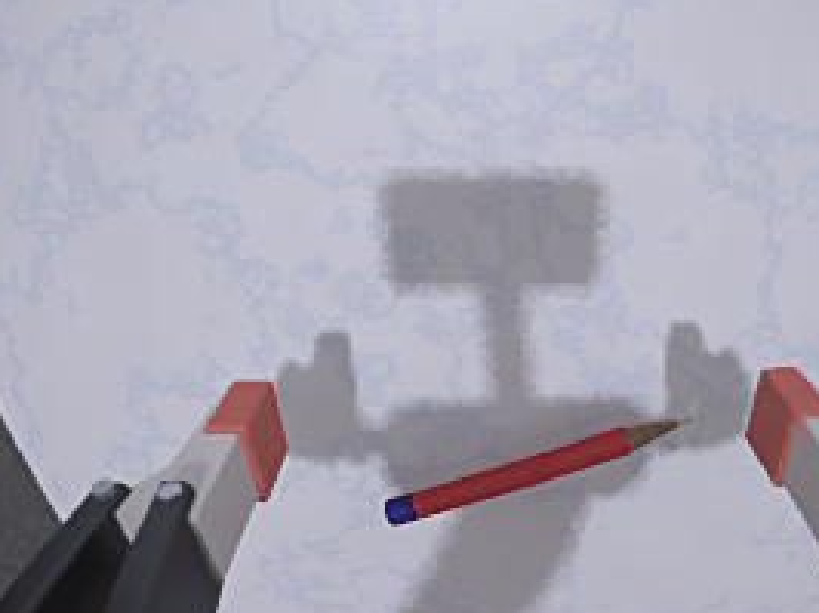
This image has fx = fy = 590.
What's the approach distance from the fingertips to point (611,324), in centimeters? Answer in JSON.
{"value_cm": 7.8}
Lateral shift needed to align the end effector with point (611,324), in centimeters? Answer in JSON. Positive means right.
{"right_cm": 3.7}
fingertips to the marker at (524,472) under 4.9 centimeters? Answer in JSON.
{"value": false}
